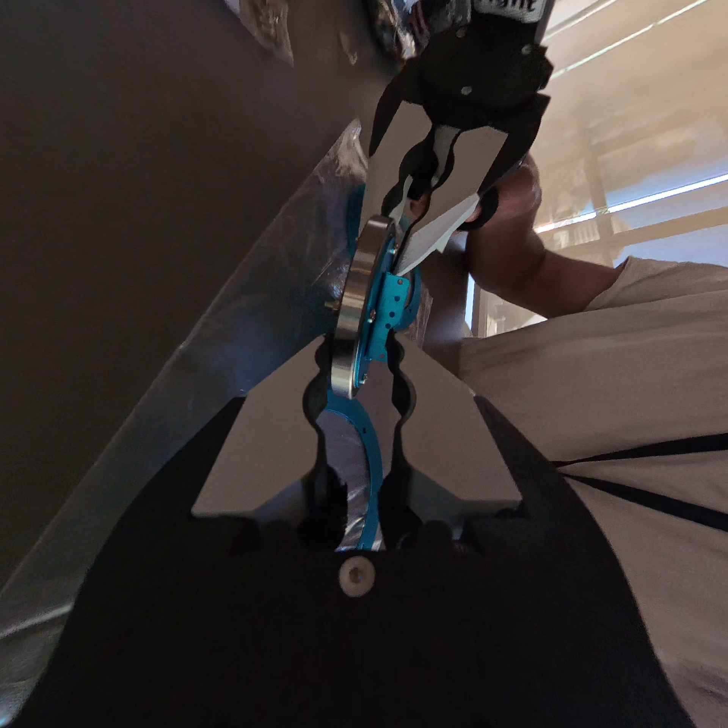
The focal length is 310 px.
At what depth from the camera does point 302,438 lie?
7.9 centimetres

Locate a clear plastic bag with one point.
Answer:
(299, 275)

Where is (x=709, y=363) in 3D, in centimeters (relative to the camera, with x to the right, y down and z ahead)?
(33.1, -0.1, 29.3)

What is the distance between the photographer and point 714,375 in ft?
0.944

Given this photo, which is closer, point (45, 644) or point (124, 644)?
point (124, 644)

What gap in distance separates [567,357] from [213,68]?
0.385 meters

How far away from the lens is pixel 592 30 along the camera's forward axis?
332.7cm

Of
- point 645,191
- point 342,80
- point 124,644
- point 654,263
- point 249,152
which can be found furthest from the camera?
point 645,191

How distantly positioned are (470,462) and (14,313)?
0.401ft

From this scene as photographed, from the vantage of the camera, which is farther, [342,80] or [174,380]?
[342,80]

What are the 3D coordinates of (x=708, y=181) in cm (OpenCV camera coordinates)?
(205.6, -109.1, 182.1)

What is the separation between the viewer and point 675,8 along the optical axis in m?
2.781

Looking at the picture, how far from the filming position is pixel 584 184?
229.5cm

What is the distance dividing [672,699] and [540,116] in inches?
9.14

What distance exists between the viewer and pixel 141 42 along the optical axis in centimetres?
11.0

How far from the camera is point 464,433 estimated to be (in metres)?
0.082

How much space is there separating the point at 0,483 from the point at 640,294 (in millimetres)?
524

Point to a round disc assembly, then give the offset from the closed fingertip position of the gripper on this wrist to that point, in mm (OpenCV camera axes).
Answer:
(356,283), offset (-3, -17, -32)

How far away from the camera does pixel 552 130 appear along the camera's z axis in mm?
2809
